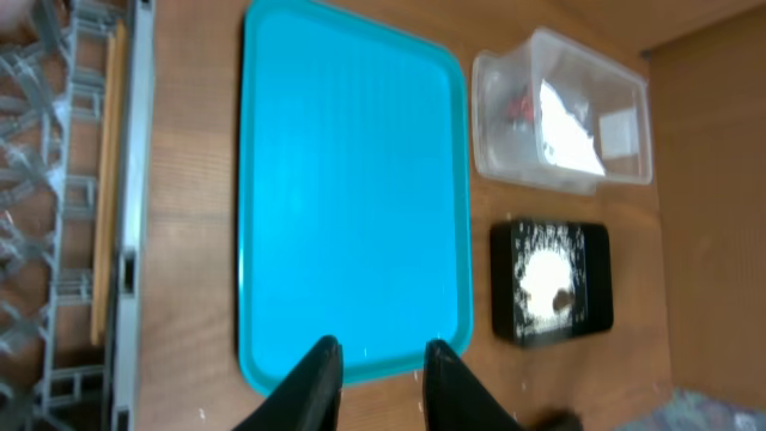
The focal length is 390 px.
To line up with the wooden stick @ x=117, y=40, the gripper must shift left.
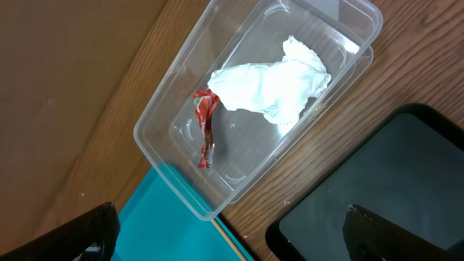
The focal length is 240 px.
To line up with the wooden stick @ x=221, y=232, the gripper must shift left.
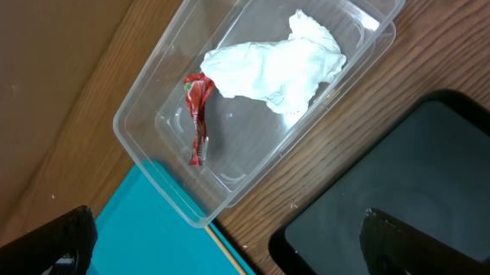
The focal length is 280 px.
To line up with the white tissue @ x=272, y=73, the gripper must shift right.
